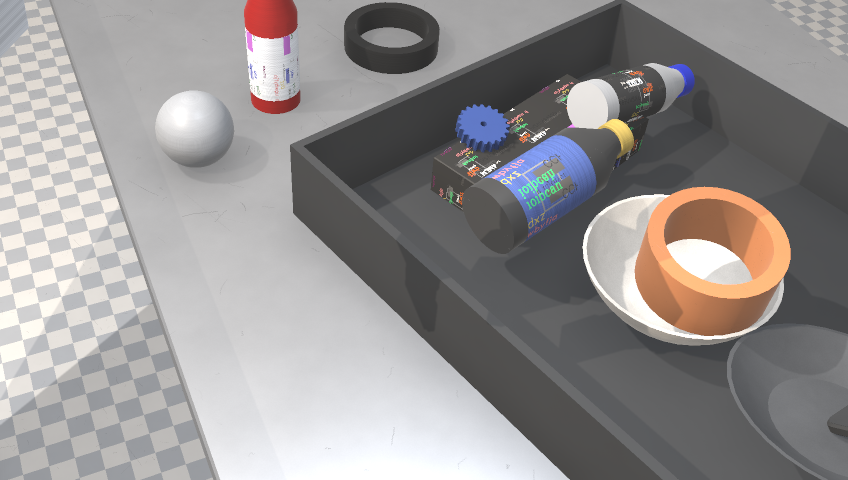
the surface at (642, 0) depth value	42.5 in
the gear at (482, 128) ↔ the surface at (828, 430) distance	14.2 in
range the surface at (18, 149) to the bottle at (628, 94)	69.7 in
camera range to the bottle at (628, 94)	31.1 in
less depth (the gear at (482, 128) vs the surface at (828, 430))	The surface at (828, 430)
